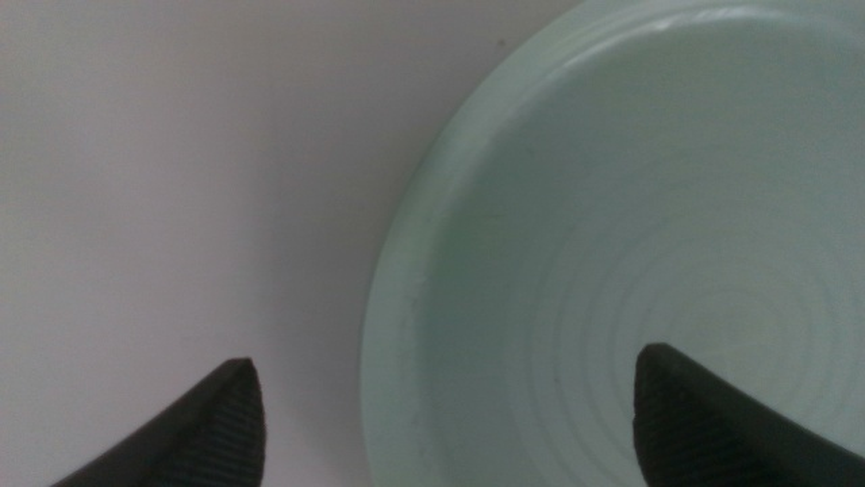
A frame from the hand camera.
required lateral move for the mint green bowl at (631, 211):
right
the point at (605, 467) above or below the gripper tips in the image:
below
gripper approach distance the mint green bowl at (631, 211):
5.3 centimetres
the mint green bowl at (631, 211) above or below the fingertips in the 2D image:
above
